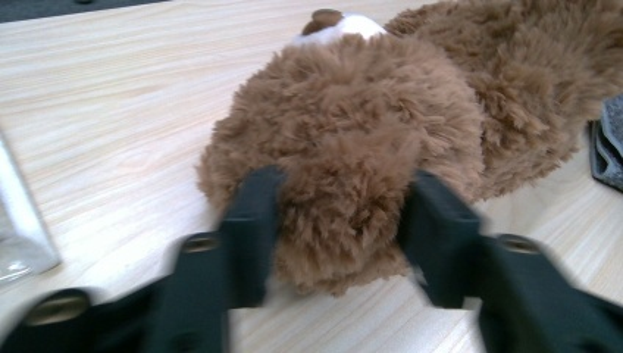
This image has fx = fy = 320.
Query: Find the depth of pixel x=479, y=289. Measure in meters. A rough figure will do.
Result: 0.07m
Query: Need depth of pixel x=350, y=311 from the camera. Measure in meters. A rough figure will do.
Result: 0.18m
Query: So how far away from us is pixel x=343, y=214 in this picture in meters? A rough figure will do.
Result: 0.09m
Query: What's the z-distance of pixel x=368, y=252 from the camera in meters? A rough figure will do.
Result: 0.09m
Query: Which is the more distant of pixel x=348, y=88 and pixel x=609, y=237?
Result: pixel x=609, y=237
Query: how far away is pixel x=58, y=134 from the camera in this shot
Measure in meters. A rough figure will do.
Result: 0.21m
